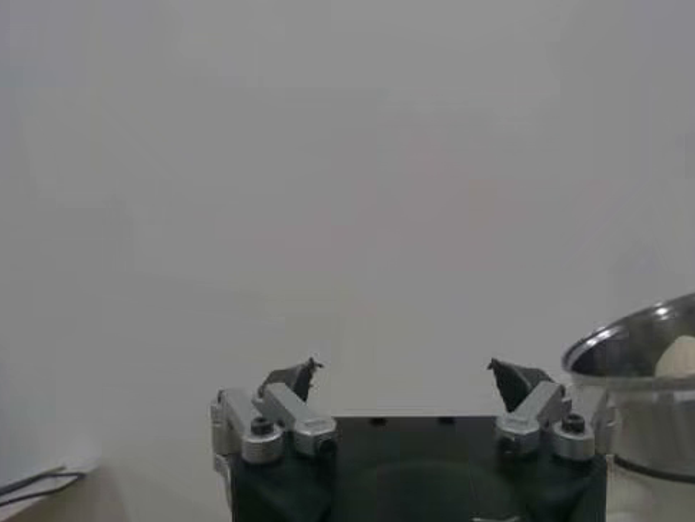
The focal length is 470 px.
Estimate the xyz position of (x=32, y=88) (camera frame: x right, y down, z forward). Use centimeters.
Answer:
(-47.1, -25.8, 73.8)

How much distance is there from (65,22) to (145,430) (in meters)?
0.62

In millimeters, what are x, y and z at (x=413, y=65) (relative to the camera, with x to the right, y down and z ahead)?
(99, -288, 694)

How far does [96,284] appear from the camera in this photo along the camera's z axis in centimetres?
74.1

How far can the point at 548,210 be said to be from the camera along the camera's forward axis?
2.280 ft

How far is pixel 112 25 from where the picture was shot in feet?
2.37

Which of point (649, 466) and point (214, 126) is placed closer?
point (649, 466)

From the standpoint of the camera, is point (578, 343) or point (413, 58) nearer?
point (578, 343)

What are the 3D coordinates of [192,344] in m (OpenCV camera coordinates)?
(-0.233, 0.127, 0.732)

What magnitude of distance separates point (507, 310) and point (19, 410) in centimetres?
77.2

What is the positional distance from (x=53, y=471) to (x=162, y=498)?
16.6cm

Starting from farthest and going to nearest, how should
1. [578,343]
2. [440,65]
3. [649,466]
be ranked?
[440,65] > [578,343] > [649,466]

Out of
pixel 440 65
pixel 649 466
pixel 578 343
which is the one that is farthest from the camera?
pixel 440 65

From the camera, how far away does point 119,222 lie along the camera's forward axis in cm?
73.5

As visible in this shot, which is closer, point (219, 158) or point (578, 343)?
point (578, 343)

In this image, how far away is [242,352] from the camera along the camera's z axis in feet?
2.38

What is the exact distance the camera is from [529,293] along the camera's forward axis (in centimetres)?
69.8

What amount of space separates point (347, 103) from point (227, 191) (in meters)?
0.22

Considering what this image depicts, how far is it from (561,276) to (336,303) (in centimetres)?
34.3

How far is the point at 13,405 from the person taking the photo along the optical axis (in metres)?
0.76

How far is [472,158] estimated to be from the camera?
69.6cm

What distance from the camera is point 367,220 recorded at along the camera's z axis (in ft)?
2.32

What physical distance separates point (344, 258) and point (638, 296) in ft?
1.50
